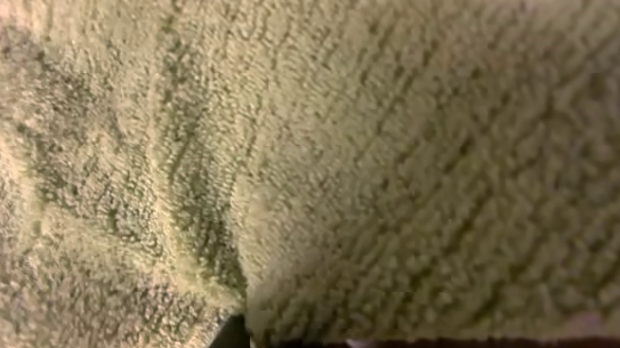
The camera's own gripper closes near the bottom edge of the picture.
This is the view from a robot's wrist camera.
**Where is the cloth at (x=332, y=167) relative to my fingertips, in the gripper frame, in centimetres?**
right: 1.5; up: 4.4; forward: 0.7

